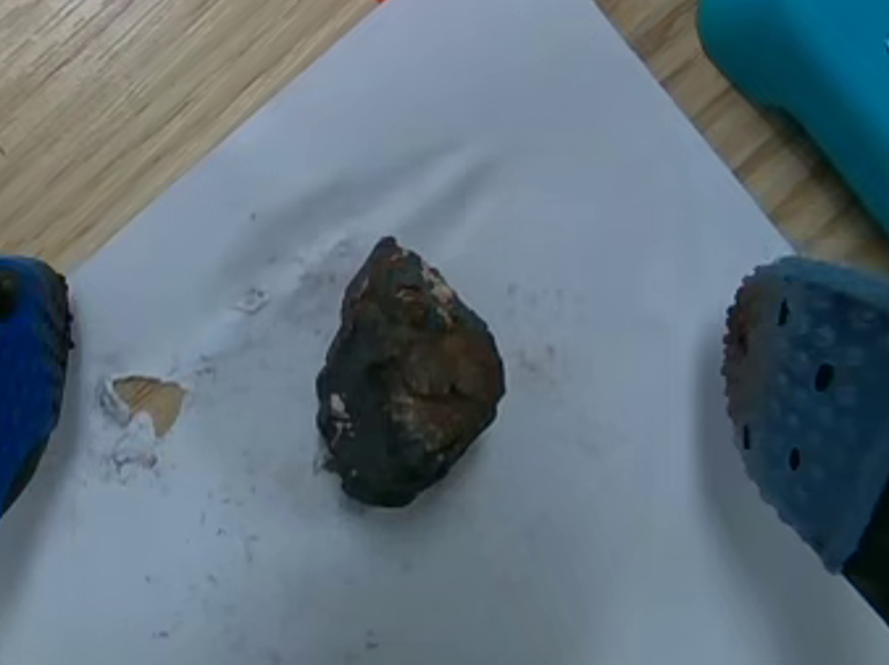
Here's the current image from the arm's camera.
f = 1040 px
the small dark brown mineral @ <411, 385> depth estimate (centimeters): 10.4
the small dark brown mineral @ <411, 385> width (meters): 0.022
